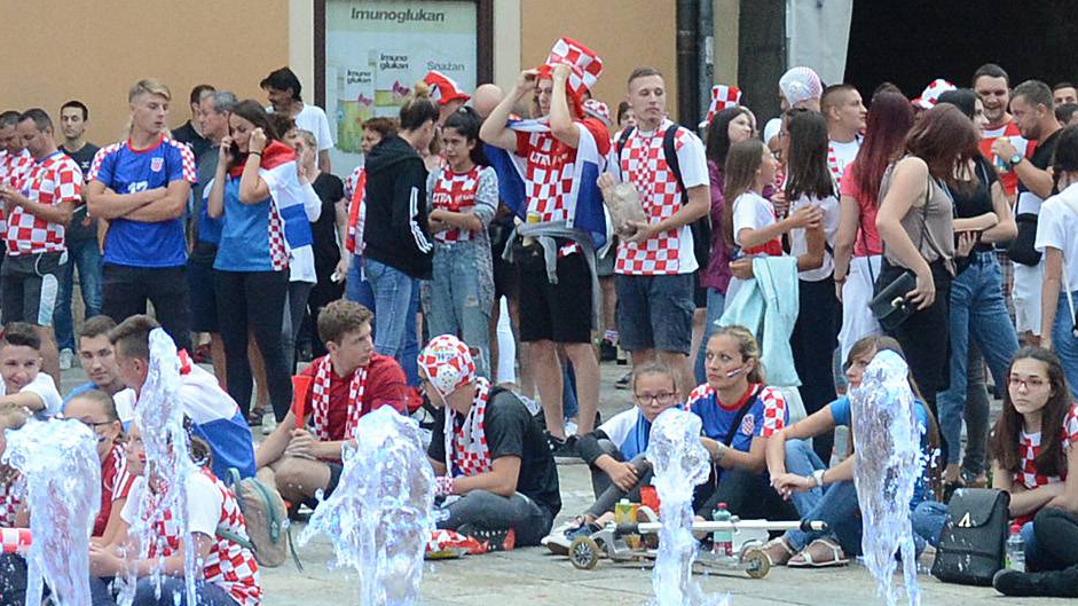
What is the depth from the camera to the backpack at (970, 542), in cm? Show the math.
Edge pixels: (970, 487), (970, 584)
Actual span parallel to the image plane: about 34.9 cm
Apparent span = 584 - 487 = 97 px
Focal length: about 3520 px
Depth = focal length * actual span / apparent span = 3520 * 34.9 / 97 = 1266.5 cm
